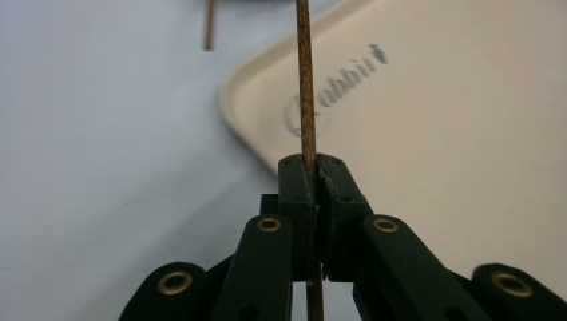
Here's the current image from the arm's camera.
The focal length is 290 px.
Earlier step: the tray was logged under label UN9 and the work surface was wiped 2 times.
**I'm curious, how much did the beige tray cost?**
I can't tell what the tray cost from a photo.

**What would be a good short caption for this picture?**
Black gripper holding a thin wooden stick

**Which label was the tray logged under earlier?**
UN9

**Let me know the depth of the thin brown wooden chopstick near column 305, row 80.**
Estimated at 11.2 cm.

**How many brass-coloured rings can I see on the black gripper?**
There are four brass-coloured rings on the gripper.

